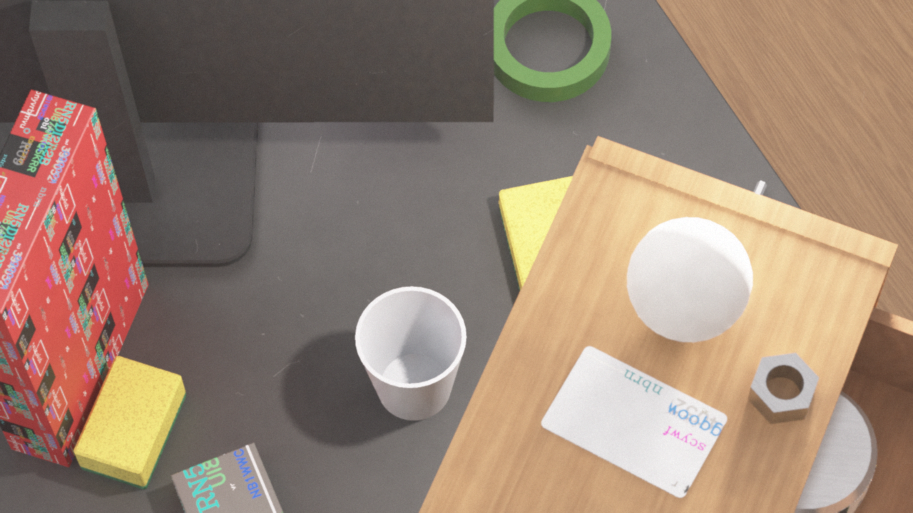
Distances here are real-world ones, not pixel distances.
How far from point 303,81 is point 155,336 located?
0.819 feet

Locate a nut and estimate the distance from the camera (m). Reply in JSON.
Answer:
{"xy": [791, 372], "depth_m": 1.272}

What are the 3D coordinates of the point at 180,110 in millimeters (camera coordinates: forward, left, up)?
(1871, 217, 115)

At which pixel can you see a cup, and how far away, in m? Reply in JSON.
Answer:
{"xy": [411, 350], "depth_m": 1.894}

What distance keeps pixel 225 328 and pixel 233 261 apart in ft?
0.189

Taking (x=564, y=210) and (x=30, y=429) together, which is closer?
(x=564, y=210)

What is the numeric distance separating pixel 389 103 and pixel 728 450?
2.185ft

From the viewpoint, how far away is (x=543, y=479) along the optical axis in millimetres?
1258

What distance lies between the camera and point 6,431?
6.019ft

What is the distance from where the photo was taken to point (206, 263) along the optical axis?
193.4 cm

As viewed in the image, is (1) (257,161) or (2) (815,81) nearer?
(1) (257,161)

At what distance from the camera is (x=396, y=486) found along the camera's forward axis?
1854 millimetres

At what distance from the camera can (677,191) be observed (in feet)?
4.372

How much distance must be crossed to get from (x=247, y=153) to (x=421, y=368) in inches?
9.52

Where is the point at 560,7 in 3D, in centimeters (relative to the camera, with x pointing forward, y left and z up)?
(203.7, -8.9, 21.4)

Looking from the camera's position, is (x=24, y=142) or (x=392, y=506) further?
(x=392, y=506)

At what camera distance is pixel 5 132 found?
6.519ft

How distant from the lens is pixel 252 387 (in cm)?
189.3

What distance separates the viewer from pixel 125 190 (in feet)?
6.355
